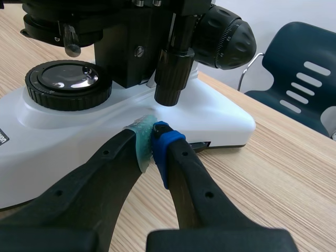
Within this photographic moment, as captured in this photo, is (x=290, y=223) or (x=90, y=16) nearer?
(x=90, y=16)

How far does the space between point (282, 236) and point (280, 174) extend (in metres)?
0.243

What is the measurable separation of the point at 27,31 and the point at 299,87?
108.7 cm

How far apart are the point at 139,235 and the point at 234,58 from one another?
0.565 ft

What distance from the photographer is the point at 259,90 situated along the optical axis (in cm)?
108.7

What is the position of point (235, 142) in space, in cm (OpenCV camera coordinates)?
(8.0, 2.1, 25.4)

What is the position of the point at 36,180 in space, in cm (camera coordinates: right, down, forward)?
(-9.8, 4.0, 14.7)

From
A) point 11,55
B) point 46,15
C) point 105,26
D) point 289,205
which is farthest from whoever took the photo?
point 11,55

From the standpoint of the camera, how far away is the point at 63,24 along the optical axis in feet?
0.384

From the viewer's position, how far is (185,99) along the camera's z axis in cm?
22.7

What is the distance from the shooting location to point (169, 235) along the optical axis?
4.1 cm

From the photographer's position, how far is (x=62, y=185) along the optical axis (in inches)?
2.37

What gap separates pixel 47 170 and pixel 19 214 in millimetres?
112

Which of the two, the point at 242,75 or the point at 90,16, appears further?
the point at 242,75

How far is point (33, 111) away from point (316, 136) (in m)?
0.391

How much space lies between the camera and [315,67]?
87.5 centimetres

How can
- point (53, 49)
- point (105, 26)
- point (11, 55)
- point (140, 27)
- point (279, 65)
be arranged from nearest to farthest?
point (105, 26)
point (140, 27)
point (11, 55)
point (53, 49)
point (279, 65)

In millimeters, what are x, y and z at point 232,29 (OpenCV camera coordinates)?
(53, -82, 176)

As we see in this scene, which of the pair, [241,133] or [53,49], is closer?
[241,133]

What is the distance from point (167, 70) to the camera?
15.2cm

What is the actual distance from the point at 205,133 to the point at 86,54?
292mm

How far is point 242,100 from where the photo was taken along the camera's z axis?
381 mm

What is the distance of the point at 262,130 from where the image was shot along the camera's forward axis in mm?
317
